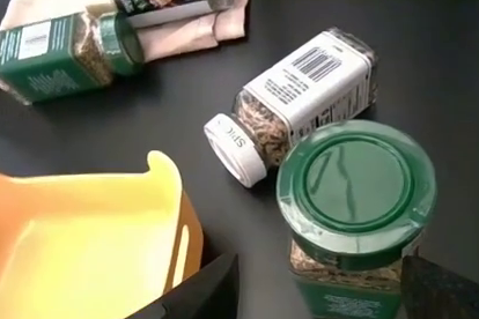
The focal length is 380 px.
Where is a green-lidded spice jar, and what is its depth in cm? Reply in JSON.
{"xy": [356, 190], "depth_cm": 10.3}
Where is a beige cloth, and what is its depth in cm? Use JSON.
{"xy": [182, 36], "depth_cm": 30.5}
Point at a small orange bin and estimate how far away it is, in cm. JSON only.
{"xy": [71, 246], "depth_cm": 23.5}
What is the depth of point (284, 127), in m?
0.206
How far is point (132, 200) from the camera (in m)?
0.224
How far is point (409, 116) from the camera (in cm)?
24.3
